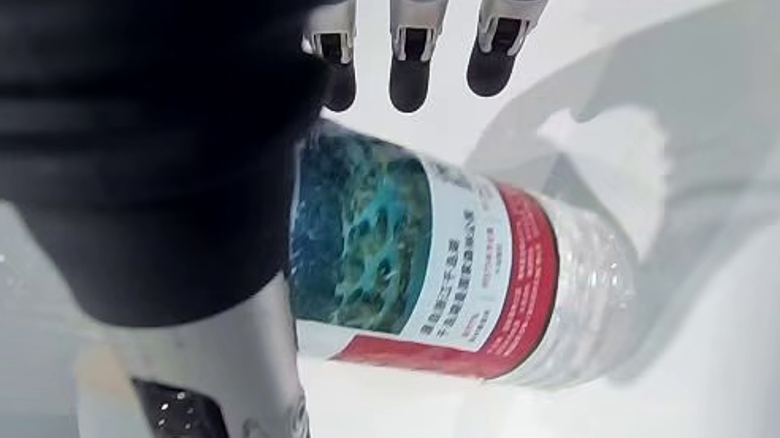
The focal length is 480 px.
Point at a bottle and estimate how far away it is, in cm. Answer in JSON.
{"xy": [432, 267], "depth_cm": 11.6}
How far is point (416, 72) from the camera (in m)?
0.18
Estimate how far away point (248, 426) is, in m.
0.08
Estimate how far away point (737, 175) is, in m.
0.13
